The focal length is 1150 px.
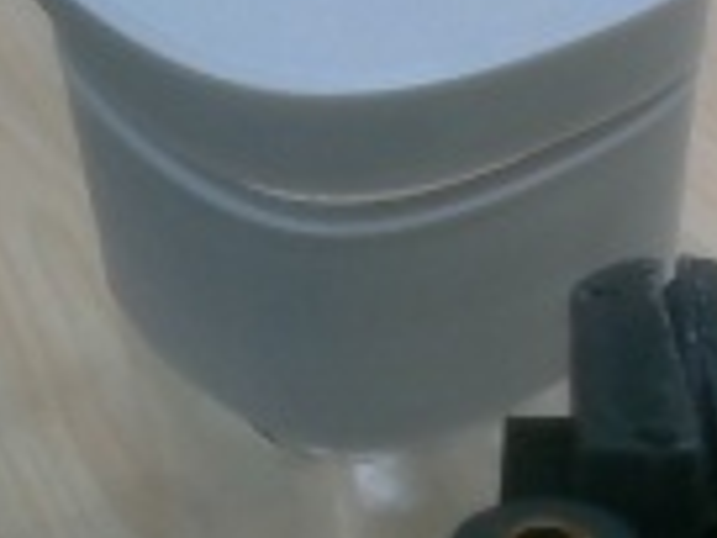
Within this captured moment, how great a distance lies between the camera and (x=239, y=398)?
148mm

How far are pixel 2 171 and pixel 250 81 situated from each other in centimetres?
20.8

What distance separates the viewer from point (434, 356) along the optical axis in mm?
137

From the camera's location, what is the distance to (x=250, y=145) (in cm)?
12.3

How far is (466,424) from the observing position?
0.14m

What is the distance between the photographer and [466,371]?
14.0 cm

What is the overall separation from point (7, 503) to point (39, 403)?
26 mm

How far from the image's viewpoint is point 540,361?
13.8 cm

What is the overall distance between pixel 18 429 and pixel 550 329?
0.466 ft

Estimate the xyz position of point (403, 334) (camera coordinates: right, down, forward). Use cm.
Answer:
(0.6, 0.8, 13.4)

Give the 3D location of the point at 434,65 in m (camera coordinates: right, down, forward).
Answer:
(0.008, -0.021, 0.121)

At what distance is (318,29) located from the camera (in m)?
0.13

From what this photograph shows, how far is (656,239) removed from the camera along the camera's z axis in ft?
0.47

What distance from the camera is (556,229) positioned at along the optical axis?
13.3 cm

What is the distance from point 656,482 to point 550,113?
2.38 inches

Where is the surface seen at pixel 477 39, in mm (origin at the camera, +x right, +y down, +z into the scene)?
(13, -25, 125)
